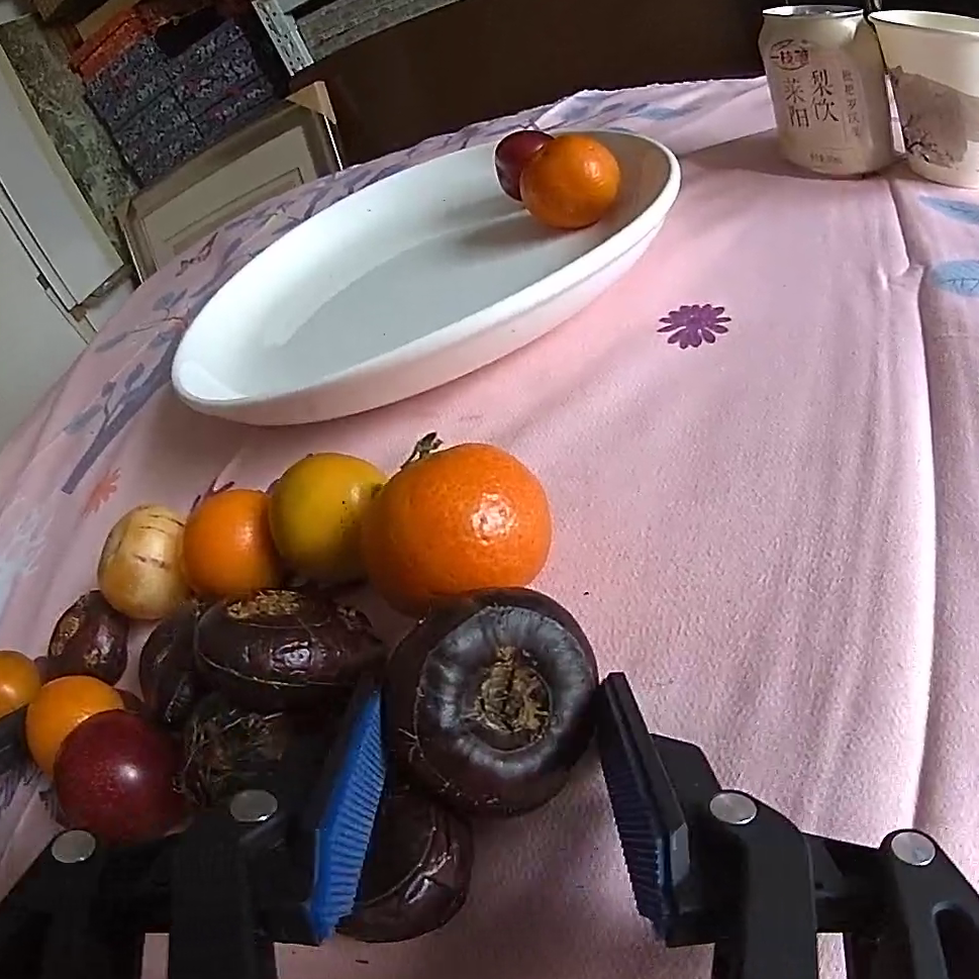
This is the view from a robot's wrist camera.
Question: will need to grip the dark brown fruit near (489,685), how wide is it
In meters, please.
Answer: 0.038 m

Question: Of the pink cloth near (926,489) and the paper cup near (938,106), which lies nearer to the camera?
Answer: The pink cloth

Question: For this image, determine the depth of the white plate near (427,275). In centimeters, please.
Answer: 29.0 cm

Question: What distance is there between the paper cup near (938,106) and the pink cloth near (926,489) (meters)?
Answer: 0.212 m

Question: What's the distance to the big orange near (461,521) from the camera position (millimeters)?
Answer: 131 mm

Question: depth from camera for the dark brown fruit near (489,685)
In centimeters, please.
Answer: 11.1 cm

